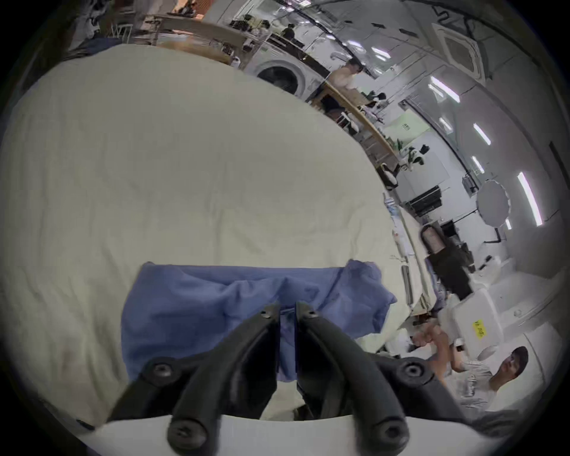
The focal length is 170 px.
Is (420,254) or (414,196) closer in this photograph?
(420,254)

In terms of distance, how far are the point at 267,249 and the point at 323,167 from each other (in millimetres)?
352

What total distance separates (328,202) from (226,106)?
0.360 meters

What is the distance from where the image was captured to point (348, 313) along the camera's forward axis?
24.8cm

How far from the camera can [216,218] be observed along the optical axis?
20.9 centimetres

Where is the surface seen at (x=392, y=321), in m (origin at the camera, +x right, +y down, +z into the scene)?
(0.305, 0.265, 0.369)

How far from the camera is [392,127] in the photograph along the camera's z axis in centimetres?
385.3

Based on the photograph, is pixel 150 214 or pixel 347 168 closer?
pixel 150 214

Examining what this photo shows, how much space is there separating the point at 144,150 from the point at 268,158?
9.36 inches

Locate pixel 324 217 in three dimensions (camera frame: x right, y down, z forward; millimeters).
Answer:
(86, -23, 359)

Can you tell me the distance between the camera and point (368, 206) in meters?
0.573

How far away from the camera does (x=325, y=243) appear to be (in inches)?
12.64

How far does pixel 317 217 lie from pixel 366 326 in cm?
23.9

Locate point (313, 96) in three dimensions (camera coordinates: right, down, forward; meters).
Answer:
(0.244, -1.161, 1.181)

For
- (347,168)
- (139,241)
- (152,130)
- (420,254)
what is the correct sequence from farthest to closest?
1. (420,254)
2. (347,168)
3. (152,130)
4. (139,241)

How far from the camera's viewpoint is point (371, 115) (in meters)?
3.247

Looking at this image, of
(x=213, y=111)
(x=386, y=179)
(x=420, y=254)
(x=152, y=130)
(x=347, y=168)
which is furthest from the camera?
(x=386, y=179)

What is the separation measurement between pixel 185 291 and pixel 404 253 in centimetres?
79.1

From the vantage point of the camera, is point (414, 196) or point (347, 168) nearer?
point (347, 168)

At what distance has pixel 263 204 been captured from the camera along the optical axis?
26.8 centimetres

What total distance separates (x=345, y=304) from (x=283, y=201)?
209mm

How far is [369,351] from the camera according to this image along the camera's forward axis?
26.6 centimetres

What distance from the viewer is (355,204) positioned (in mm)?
499
